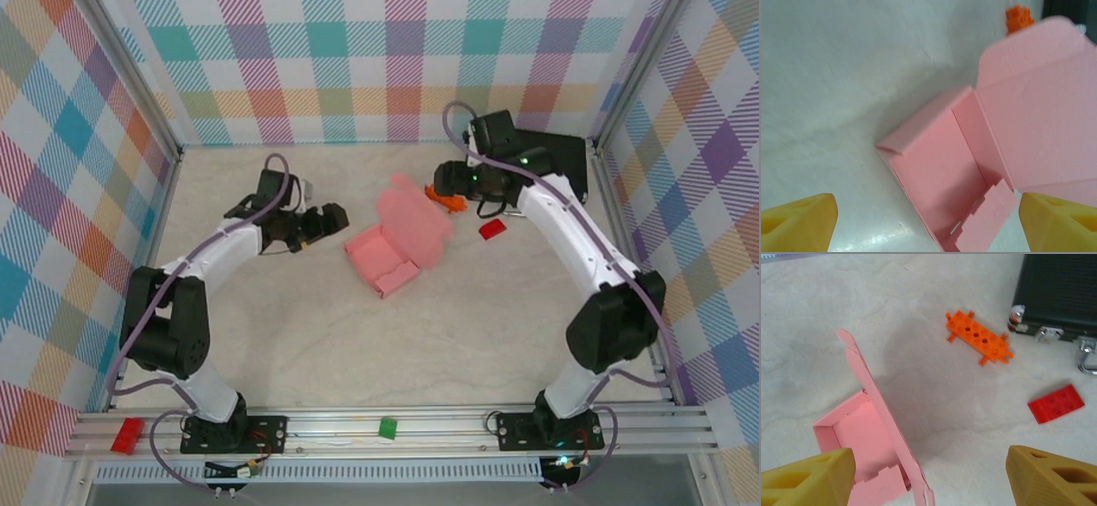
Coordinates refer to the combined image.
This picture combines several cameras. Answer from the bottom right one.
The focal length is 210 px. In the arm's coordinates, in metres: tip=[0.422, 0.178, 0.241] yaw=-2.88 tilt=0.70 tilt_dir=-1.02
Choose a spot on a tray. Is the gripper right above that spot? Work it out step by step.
Tray: pixel (858, 437)
Where the gripper would land: (964, 435)
Offset right in the picture ~ -0.180 m
Offset up in the picture ~ -0.006 m
Picture right, in the arm's axes = (cos(yaw), sin(yaw)) = (cos(-2.88), sin(-2.88)) = (-0.966, -0.259)
Picture up, in the arm's axes = (-sin(yaw), cos(yaw)) = (0.259, -0.966)
Move = offset right * picture right + offset up * picture up = -0.180 * (-0.966, -0.259) + (-0.006) * (0.259, -0.966) = (0.172, 0.052) m
Goal = tip + move = (0.422, 0.178) + (0.172, 0.052) = (0.594, 0.230) m
Length of the move = sqrt(0.172**2 + 0.052**2) = 0.180 m
Lined up (within 0.02 m)? 0.180 >= 0.02, so no
